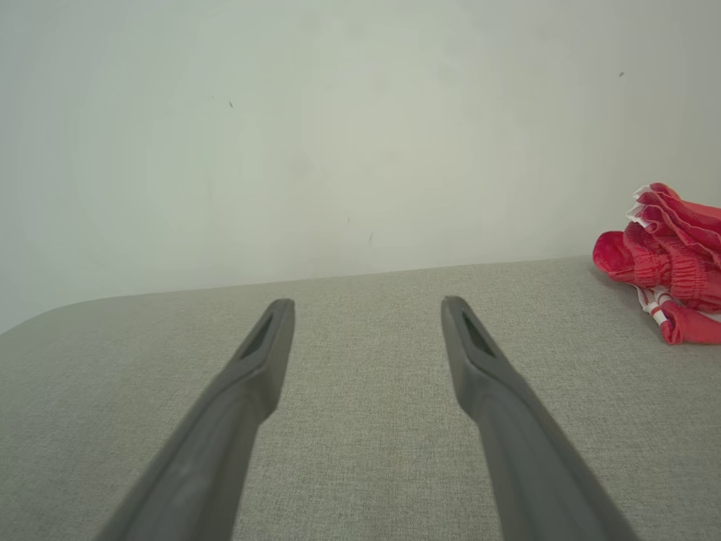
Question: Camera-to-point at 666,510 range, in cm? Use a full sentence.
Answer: The photo places the point at 666,510 at a depth of 16.3 centimetres.

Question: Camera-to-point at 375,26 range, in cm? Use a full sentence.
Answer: The photo places the point at 375,26 at a depth of 53.8 centimetres.

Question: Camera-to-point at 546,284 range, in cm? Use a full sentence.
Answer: The photo places the point at 546,284 at a depth of 38.6 centimetres.

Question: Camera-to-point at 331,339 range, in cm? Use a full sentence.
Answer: The photo places the point at 331,339 at a depth of 34.5 centimetres.

